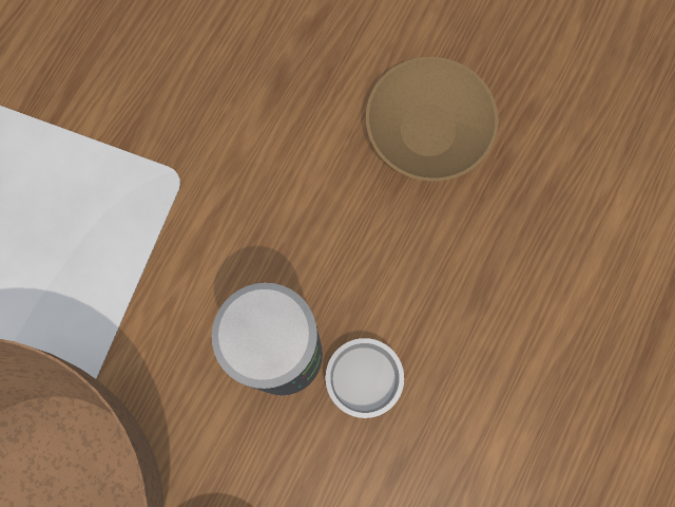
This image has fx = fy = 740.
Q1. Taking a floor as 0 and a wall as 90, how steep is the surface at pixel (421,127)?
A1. 0°

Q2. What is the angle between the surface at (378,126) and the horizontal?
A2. 46°

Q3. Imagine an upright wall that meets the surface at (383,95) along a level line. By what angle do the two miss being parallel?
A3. 42°

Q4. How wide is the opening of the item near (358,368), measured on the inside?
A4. 4.4 centimetres

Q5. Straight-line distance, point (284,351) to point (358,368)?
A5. 13.4 centimetres

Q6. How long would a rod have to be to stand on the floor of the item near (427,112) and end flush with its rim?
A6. 2.2 centimetres

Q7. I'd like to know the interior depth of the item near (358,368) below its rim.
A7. 1.7 centimetres

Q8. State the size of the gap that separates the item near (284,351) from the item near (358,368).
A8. 0.5 centimetres

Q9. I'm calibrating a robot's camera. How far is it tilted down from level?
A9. 78°

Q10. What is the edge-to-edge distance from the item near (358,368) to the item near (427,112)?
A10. 11.1 centimetres

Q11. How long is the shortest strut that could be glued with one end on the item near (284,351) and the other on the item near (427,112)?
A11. 11.7 centimetres

